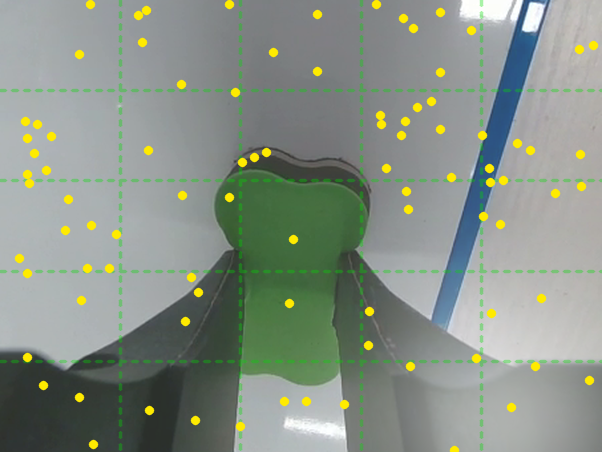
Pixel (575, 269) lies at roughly 0.151 m from the camera.
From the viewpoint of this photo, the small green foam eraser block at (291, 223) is 0.139 m away.
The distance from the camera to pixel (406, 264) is 0.159 m.
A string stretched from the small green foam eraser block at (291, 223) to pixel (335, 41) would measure 0.048 m.
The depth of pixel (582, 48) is 0.122 m.
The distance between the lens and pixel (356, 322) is 0.097 m.
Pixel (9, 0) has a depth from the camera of 0.137 m.
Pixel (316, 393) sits 0.195 m from the camera.
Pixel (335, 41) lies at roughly 0.129 m from the camera.
